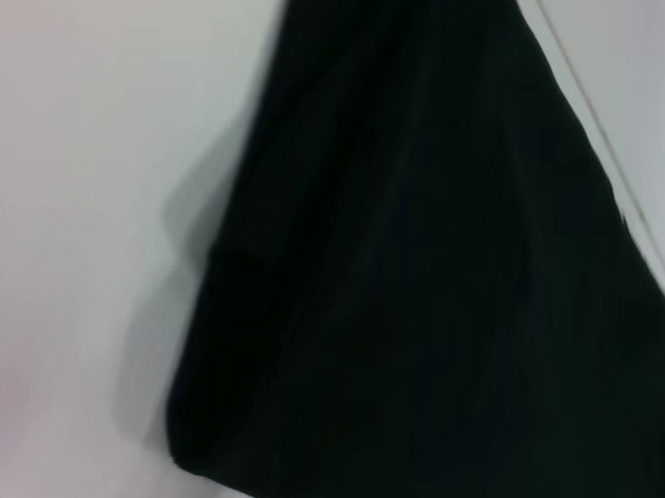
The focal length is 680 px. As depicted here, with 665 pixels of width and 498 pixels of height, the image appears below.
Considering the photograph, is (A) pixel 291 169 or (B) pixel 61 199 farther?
(A) pixel 291 169

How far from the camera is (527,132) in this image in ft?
1.043

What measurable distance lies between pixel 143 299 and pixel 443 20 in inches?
6.03

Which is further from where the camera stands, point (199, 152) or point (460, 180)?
point (460, 180)

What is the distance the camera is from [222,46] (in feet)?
0.637

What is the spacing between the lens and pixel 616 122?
49.7 centimetres

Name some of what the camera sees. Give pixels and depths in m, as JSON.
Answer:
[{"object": "black shirt", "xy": [428, 299], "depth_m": 0.255}]

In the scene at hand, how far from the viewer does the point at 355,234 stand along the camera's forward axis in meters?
0.209

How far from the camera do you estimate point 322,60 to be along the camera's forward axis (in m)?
0.221

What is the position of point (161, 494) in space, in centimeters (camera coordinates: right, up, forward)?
(-4.3, -6.1, 17.1)

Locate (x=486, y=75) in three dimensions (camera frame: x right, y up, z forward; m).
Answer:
(0.062, 0.070, 0.276)

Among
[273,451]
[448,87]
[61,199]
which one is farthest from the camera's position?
[448,87]

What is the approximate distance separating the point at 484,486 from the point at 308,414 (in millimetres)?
127

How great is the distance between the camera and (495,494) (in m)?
0.305

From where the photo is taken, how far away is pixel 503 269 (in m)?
0.295

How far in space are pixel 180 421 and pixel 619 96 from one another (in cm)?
43.9

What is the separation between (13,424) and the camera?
5.59 inches
